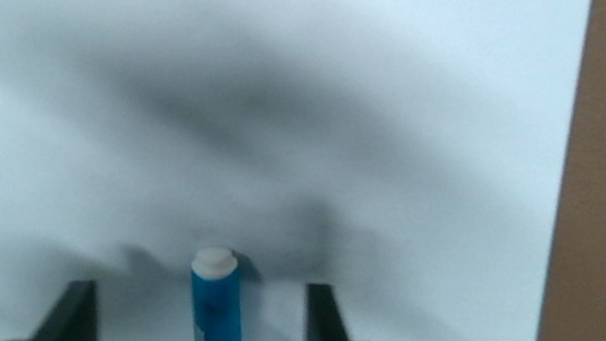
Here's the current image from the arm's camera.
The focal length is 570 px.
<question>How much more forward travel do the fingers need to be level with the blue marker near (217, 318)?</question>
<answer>0.023 metres.</answer>
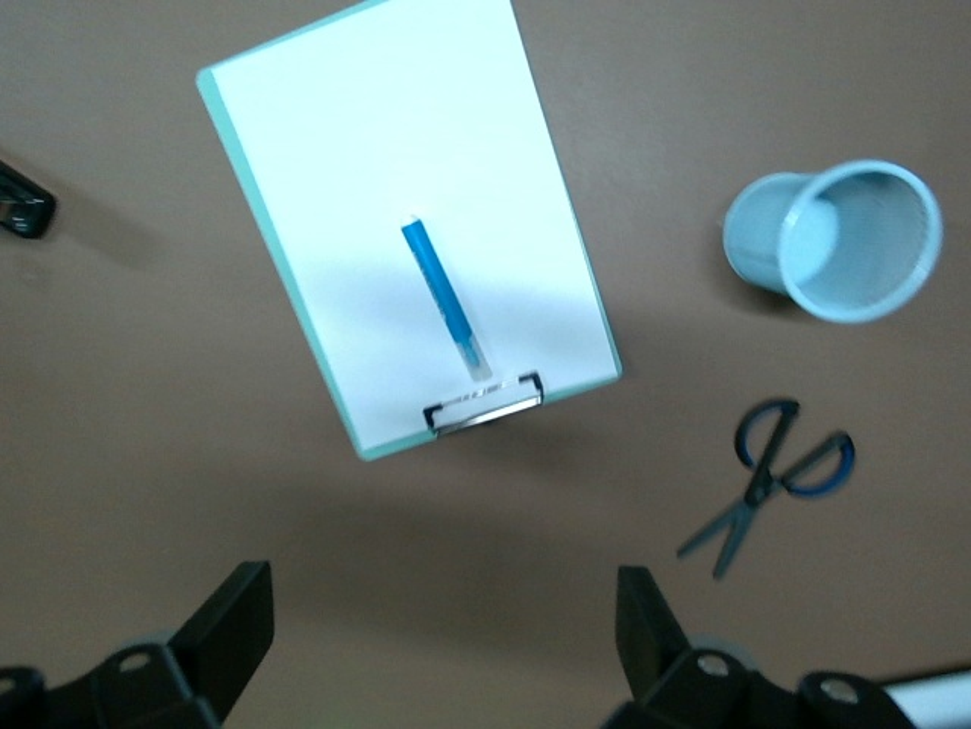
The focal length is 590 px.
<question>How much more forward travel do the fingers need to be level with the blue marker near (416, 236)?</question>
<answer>0.275 metres.</answer>
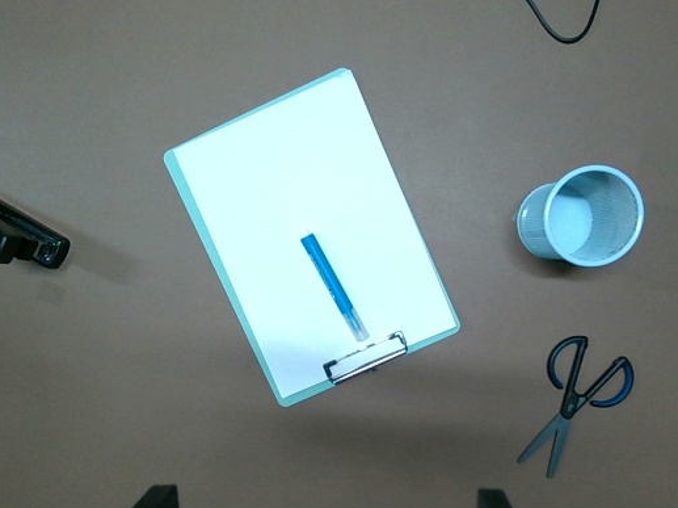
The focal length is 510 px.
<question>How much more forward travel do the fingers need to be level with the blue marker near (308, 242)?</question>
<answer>0.396 metres.</answer>
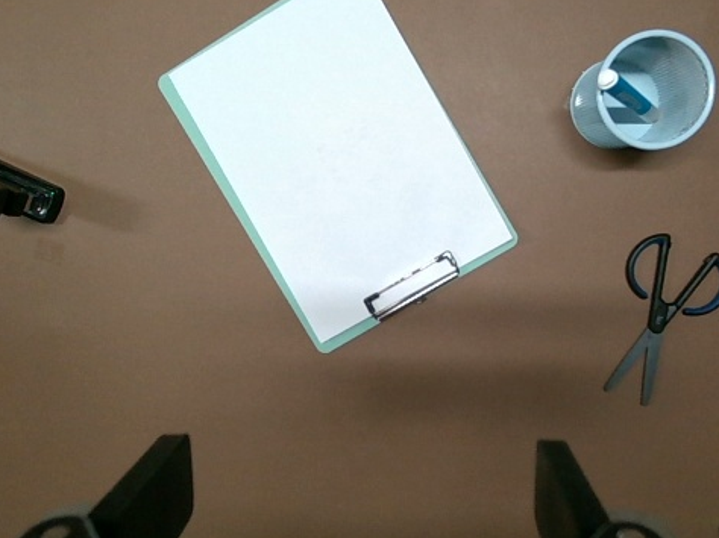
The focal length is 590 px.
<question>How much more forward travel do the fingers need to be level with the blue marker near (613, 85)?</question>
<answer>0.277 metres.</answer>
